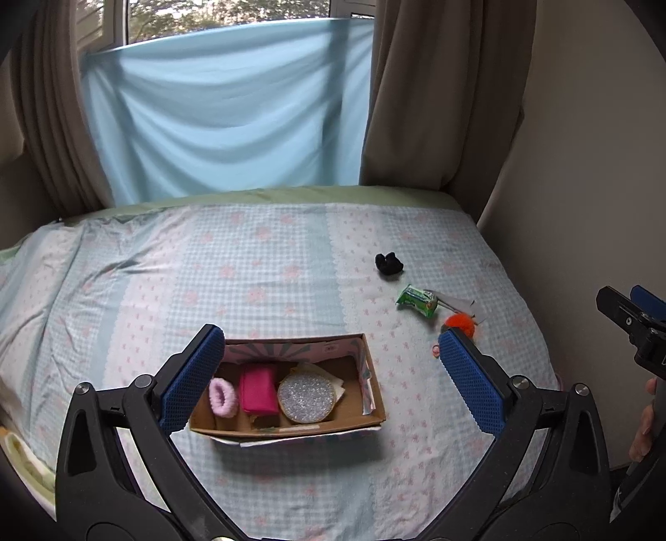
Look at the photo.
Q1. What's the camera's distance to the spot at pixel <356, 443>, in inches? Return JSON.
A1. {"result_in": 15.0}

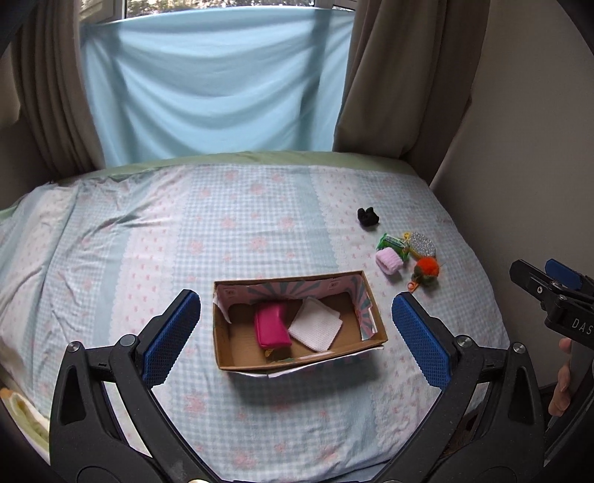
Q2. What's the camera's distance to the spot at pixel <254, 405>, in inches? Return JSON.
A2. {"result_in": 13.8}

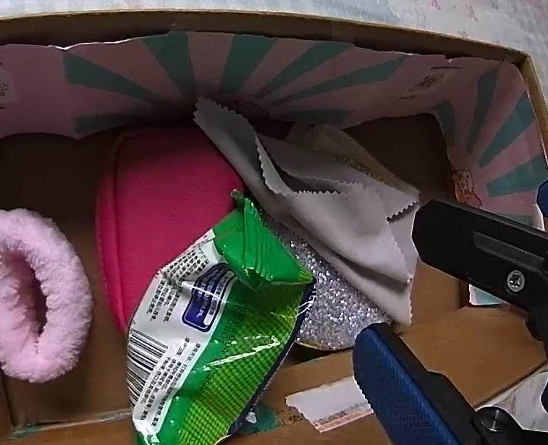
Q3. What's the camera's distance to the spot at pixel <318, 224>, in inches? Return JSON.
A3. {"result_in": 8.6}

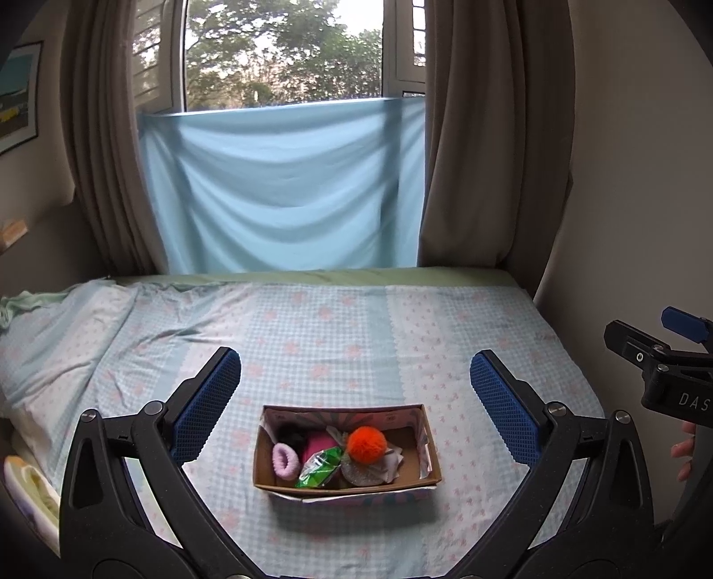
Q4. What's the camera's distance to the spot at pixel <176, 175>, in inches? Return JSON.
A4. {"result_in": 38.5}

